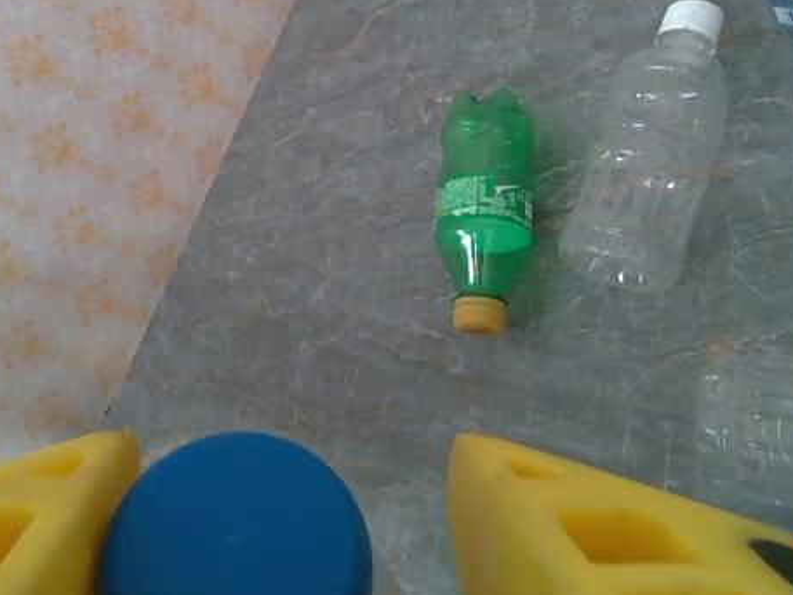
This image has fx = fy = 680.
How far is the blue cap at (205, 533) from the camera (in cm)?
7.4
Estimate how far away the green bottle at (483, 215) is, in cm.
44.2
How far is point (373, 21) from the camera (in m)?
0.664
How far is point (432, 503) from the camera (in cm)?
42.5
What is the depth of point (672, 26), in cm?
38.2
